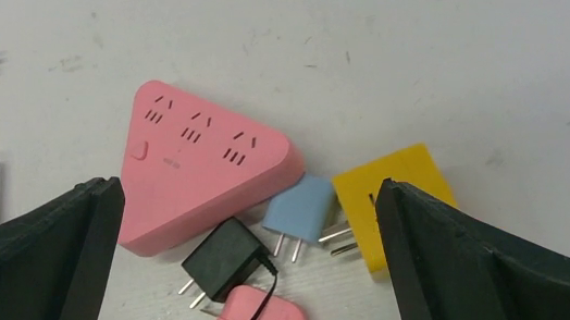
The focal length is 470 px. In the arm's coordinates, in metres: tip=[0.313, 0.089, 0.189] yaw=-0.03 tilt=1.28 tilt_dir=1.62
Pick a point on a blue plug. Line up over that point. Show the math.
Blue plug: pixel (299, 207)
Where the gripper would land: (325, 264)
Offset right in the picture ≈ -0.012 m
Offset up in the picture ≈ 0.034 m
Picture right, in the arm's axes = (cos(yaw), sin(yaw)) = (cos(-0.03), sin(-0.03)) = (1.000, -0.030)
Picture up, in the arm's axes = (-sin(yaw), cos(yaw)) = (0.030, 1.000)
Move = offset right × picture right + offset up × picture up = -0.012 × (1.000, -0.030) + 0.034 × (0.030, 1.000) = (-0.011, 0.034) m
New position = tip + move = (0.313, 0.089) + (-0.011, 0.034) = (0.302, 0.123) m
Distance to move = √((-0.011)² + 0.034²) = 0.036 m
Lined up already (within 0.02 m)? 0.036 ≥ 0.02, so no
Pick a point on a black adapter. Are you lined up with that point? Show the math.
Black adapter: pixel (230, 255)
Where the gripper would land: (325, 264)
Offset right in the picture ≈ -0.060 m
Offset up in the picture ≈ 0.004 m
Picture right, in the arm's axes = (cos(yaw), sin(yaw)) = (cos(-0.03), sin(-0.03)) = (1.000, -0.030)
Picture up, in the arm's axes = (-sin(yaw), cos(yaw)) = (0.030, 1.000)
Move = offset right × picture right + offset up × picture up = -0.060 × (1.000, -0.030) + 0.004 × (0.030, 1.000) = (-0.060, 0.006) m
New position = tip + move = (0.313, 0.089) + (-0.060, 0.006) = (0.253, 0.095) m
Distance to move = √((-0.060)² + 0.006²) = 0.060 m
Lined up (within 0.02 m)? 0.060 ≥ 0.02, so no
